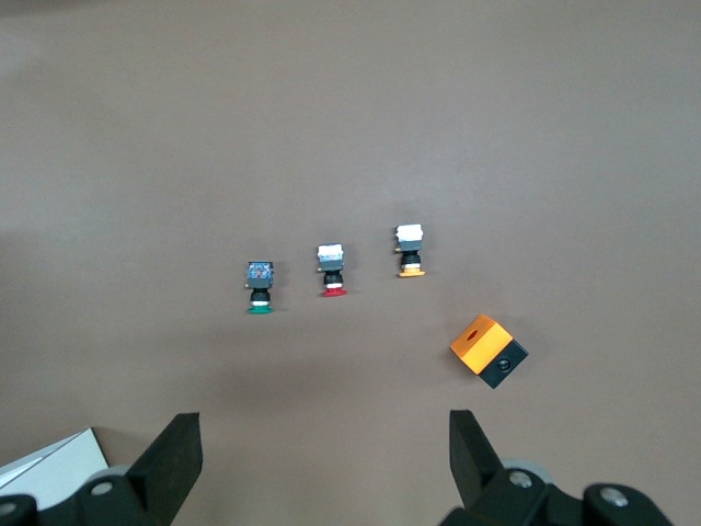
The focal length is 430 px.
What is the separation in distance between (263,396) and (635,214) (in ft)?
2.118

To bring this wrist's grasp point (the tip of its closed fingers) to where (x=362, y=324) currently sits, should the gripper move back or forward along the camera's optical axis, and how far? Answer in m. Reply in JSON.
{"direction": "forward", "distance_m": 0.502}

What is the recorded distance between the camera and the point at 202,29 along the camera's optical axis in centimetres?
64.3

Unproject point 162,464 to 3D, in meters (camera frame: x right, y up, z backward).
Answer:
(-0.054, -0.057, -0.120)

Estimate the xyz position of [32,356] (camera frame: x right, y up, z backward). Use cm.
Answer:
(-51.7, -14.8, -67.7)

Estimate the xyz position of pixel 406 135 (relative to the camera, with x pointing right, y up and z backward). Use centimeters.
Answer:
(8.2, 19.8, -64.7)

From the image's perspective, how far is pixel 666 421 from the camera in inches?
26.12

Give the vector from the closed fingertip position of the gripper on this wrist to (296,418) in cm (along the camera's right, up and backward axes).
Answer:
(-8.0, -18.5, -51.2)

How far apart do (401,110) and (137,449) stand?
684 mm

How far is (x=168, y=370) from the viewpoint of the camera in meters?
0.675

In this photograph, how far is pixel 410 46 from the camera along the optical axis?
63.8 centimetres

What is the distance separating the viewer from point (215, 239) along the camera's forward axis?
66.2 centimetres

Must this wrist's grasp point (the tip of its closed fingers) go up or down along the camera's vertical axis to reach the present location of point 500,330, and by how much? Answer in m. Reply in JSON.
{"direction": "down", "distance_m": 0.031}

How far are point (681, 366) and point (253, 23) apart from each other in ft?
2.789

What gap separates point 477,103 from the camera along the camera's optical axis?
2.105ft

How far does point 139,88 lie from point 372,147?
1.223 ft

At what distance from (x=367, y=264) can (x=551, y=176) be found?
0.312 metres

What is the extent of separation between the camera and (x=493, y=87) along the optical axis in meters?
0.639

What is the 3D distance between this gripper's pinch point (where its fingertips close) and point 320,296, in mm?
502

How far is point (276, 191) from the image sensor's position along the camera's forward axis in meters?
0.656

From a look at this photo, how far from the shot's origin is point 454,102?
64.2cm

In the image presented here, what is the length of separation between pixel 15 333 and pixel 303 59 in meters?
0.632
